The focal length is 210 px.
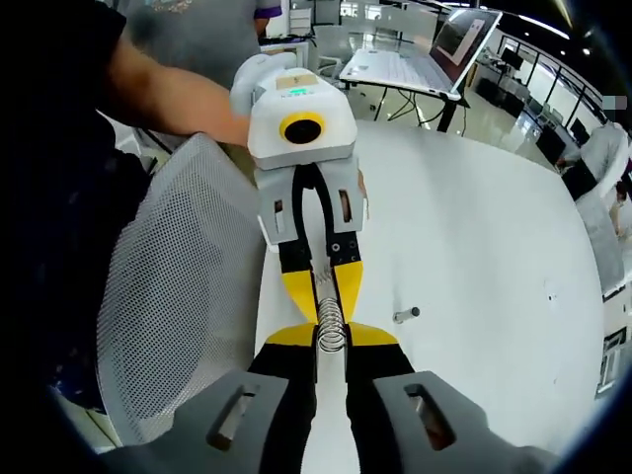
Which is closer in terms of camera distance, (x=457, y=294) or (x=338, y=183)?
(x=338, y=183)

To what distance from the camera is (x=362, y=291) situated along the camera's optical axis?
269 mm

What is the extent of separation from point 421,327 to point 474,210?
0.859 feet

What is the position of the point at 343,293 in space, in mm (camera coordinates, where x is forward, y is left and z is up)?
(146, -14, -44)

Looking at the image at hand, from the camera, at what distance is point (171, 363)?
15.2 centimetres

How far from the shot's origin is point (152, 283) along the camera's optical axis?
0.524 ft

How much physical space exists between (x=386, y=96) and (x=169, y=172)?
2.640 meters

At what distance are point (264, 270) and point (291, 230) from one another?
0.158 m

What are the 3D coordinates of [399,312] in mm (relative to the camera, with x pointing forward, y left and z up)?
(252, -100, -107)

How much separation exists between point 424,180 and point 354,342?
377 mm

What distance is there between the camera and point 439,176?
0.383 meters

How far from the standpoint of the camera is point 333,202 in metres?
0.155

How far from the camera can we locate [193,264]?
21.2cm

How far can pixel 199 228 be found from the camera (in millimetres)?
223

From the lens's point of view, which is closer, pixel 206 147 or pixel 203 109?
pixel 203 109

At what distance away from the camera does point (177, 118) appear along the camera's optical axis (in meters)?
0.176

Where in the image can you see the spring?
(331, 316)

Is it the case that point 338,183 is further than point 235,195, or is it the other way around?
point 235,195
